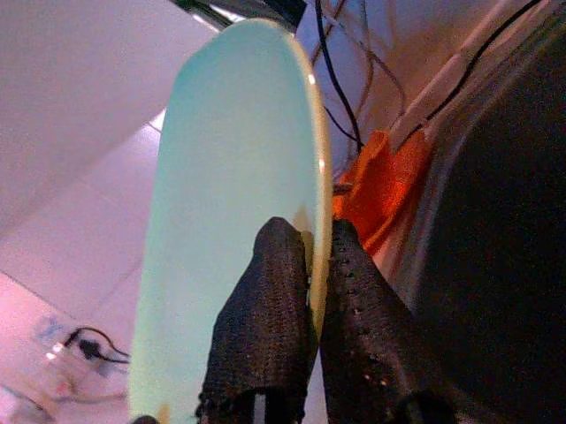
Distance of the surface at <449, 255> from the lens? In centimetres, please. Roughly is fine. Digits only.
32

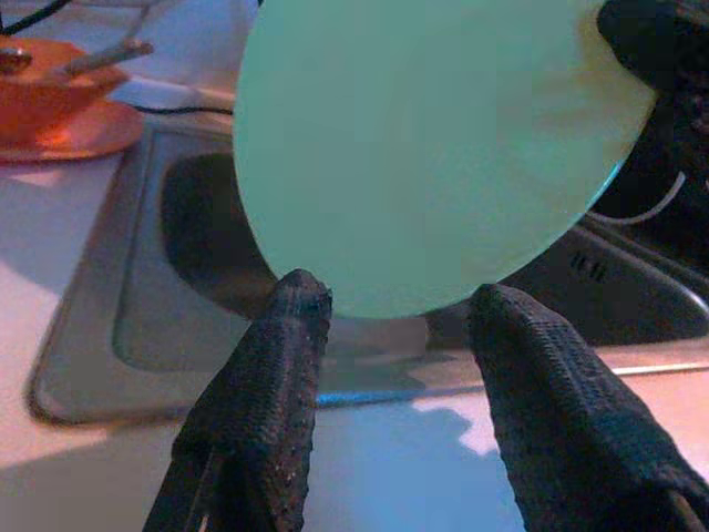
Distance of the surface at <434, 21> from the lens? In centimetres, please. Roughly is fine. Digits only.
19

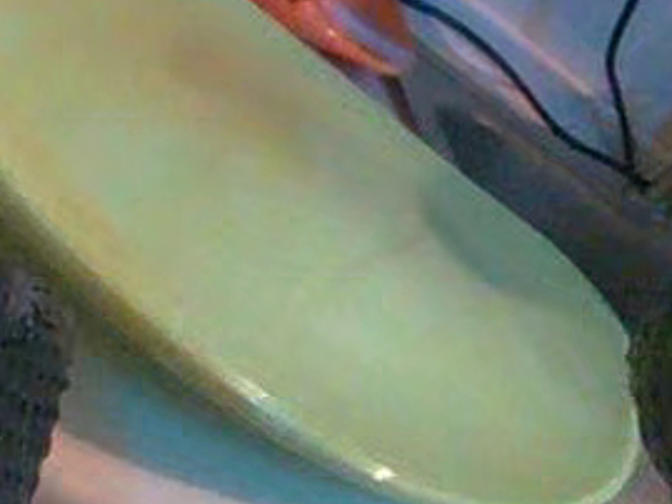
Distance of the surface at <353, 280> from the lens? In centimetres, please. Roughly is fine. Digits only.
25

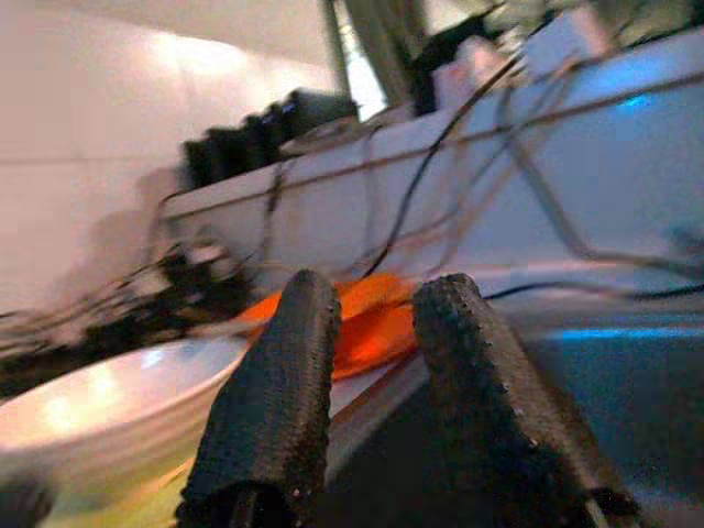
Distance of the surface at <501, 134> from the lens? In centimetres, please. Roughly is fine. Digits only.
47

